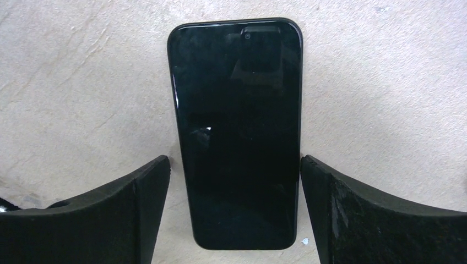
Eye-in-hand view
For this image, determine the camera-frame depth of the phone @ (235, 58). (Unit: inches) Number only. 5.0
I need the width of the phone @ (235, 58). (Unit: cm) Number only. 7.1
